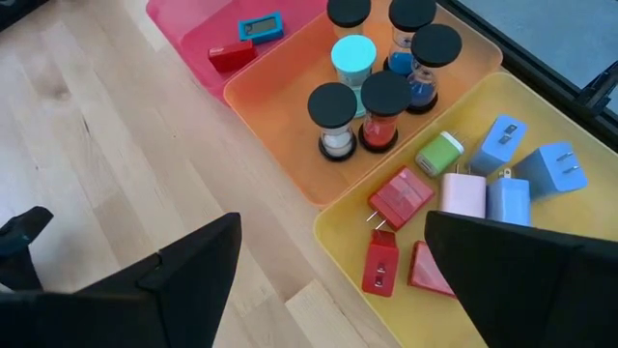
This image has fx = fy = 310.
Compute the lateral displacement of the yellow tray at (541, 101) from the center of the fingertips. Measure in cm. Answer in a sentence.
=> The lateral move that lines the hand up with the yellow tray at (541, 101) is 21.4 centimetres right.
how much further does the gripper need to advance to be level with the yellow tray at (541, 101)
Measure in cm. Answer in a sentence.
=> Measured along the approach axis, the fingertips are short of the yellow tray at (541, 101) by 20.9 centimetres.
